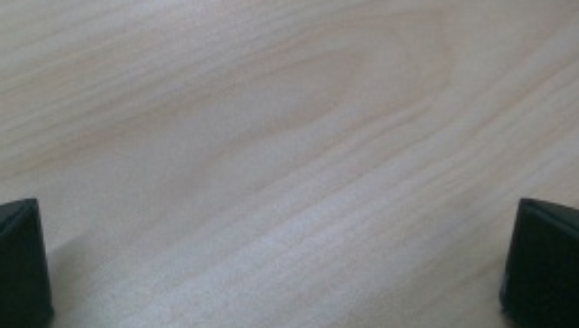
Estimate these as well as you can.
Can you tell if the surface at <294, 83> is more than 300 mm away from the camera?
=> No.
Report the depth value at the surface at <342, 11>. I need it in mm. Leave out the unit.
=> 152
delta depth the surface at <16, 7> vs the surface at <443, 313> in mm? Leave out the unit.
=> 22
